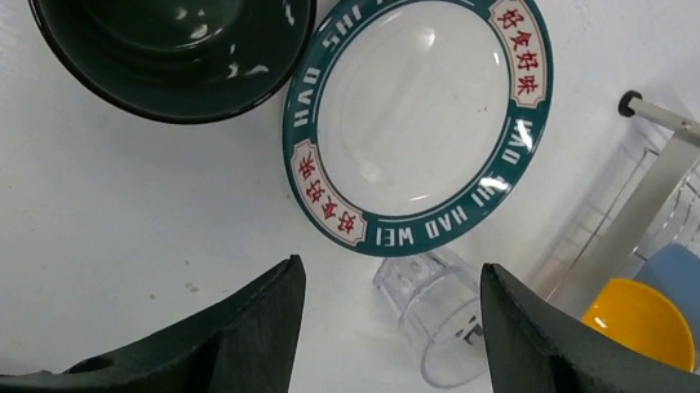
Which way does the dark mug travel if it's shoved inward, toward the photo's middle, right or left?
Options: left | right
right
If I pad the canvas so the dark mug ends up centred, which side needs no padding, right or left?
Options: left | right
right
